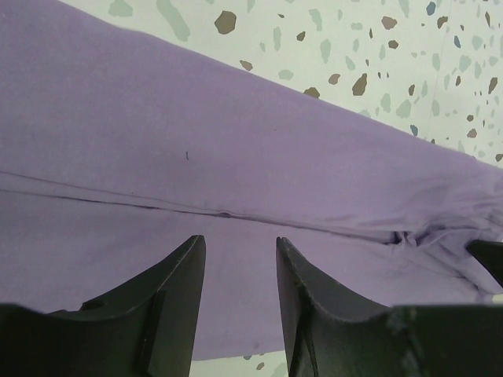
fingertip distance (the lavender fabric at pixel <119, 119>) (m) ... 0.122
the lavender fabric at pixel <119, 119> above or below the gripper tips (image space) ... above
